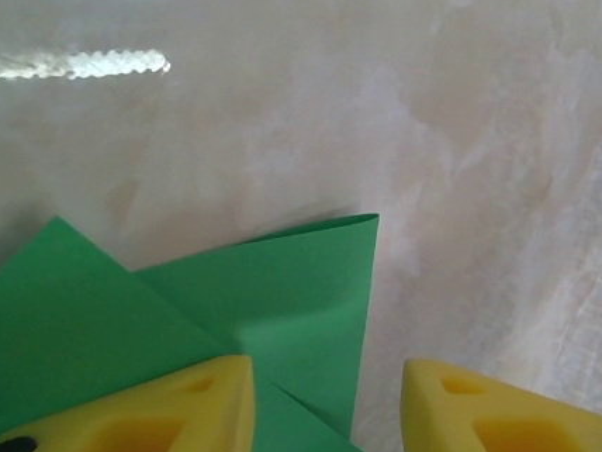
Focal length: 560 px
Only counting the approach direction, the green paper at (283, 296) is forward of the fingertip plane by 0.6 cm.
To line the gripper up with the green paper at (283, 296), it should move 0.7 cm left and 1.4 cm up.
